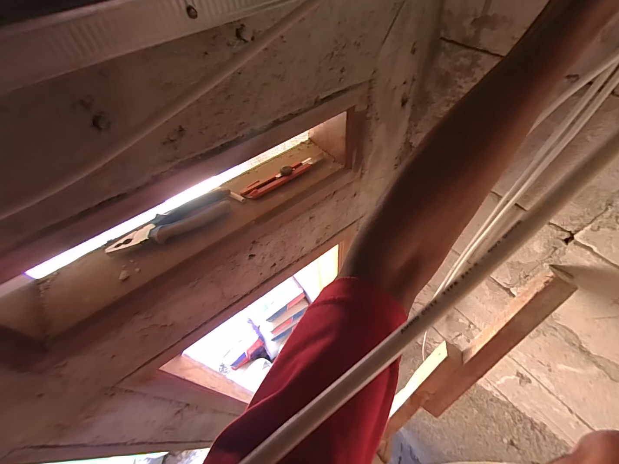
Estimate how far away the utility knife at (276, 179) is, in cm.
50.9
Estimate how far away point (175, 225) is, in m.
0.423
